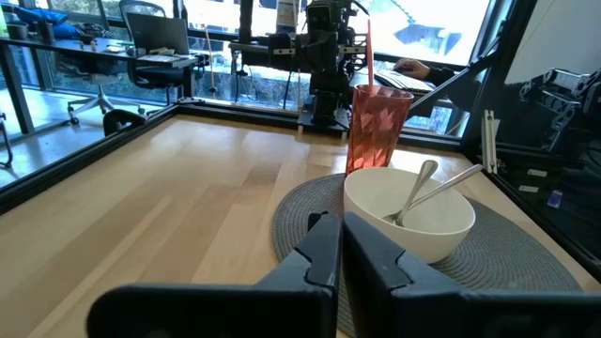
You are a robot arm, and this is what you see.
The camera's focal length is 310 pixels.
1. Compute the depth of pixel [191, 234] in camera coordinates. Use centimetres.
35.5 centimetres
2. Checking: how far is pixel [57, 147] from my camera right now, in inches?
86.6 inches
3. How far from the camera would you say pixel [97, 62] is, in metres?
2.311 metres
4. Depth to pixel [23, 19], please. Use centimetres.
197.4 centimetres
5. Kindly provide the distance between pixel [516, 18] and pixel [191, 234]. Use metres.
0.701 metres
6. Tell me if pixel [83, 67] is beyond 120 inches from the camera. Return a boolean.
false
